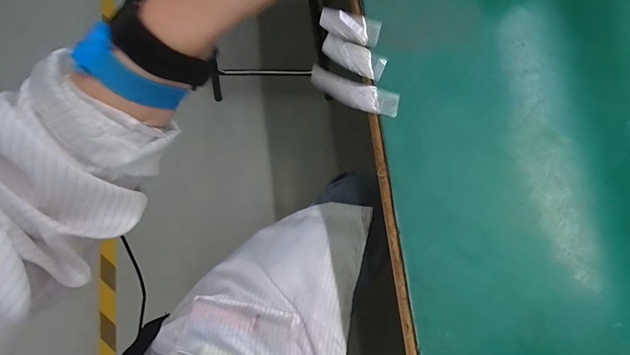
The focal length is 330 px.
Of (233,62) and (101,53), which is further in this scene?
(233,62)

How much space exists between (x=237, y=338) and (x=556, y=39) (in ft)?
1.540

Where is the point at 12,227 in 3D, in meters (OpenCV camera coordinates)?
(-0.193, 0.032, 0.212)

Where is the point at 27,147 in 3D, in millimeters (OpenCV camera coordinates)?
(-172, -18, 200)

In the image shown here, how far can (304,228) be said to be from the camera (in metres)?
0.449

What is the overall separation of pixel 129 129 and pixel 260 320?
0.839 ft

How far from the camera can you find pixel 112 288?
0.898 metres

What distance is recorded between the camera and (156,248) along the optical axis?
722 mm

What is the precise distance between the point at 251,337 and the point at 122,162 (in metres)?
0.241

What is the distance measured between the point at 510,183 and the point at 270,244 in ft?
1.050

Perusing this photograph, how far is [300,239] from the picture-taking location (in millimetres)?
437

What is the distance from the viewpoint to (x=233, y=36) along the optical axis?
946 mm

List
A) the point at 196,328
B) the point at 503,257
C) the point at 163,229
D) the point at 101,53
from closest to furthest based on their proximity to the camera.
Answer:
1. the point at 101,53
2. the point at 196,328
3. the point at 503,257
4. the point at 163,229

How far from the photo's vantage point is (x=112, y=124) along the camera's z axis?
8.74 inches

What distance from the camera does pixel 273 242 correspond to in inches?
17.55

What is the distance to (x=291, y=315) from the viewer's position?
38.0 centimetres

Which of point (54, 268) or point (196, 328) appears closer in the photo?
point (54, 268)

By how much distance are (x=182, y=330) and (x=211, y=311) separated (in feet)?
0.119

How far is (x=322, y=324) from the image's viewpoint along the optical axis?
1.295 ft

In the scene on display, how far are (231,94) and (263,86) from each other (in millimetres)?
99

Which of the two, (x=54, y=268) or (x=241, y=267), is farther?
(x=241, y=267)

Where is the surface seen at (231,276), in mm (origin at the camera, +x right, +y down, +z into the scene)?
(-107, 127, 428)

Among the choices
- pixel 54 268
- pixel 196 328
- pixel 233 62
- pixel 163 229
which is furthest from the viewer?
pixel 233 62
